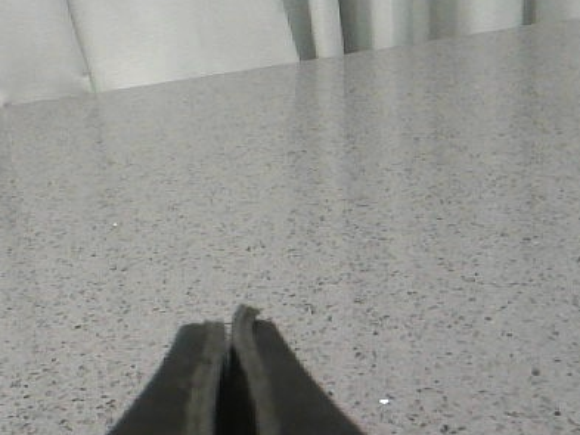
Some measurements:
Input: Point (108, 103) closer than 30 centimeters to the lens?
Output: Nope
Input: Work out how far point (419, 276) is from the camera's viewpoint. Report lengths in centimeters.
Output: Close to 30.5 centimeters.
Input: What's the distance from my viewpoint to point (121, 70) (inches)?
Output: Point (121, 70) sits about 25.8 inches away.
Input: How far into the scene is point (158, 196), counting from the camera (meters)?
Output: It's roughly 0.412 meters from the lens.
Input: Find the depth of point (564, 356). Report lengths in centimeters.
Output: Roughly 25.1 centimeters from the viewpoint.
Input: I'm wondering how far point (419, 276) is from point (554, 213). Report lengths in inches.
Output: My estimate is 3.3 inches.
